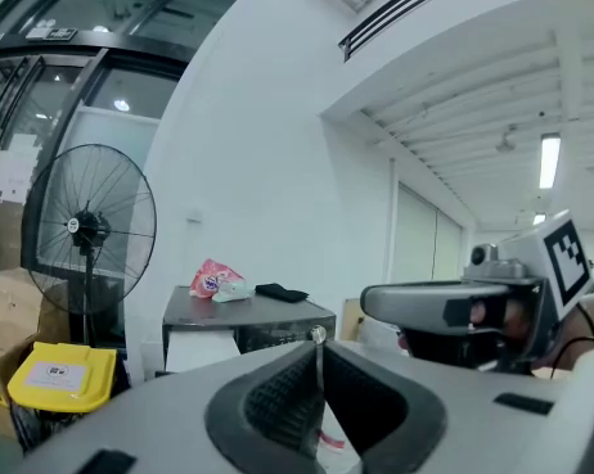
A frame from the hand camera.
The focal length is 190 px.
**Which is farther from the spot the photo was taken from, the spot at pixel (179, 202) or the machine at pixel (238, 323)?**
The more distant is the spot at pixel (179, 202).

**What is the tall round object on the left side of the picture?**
It is a large black standing fan.

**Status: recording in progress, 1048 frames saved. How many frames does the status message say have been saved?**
The status message says 1048 frames have been saved.

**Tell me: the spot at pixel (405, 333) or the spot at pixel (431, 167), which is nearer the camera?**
The spot at pixel (405, 333) sits closer.

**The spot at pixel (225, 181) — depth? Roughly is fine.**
The spot at pixel (225, 181) sits about 128 centimetres away.

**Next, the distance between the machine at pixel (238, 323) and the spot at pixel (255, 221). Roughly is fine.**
About 91 centimetres, straight-line.

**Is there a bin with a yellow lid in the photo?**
Yes, there is.

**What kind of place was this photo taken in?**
It was taken indoors, in a room with white walls and a high ceiling.

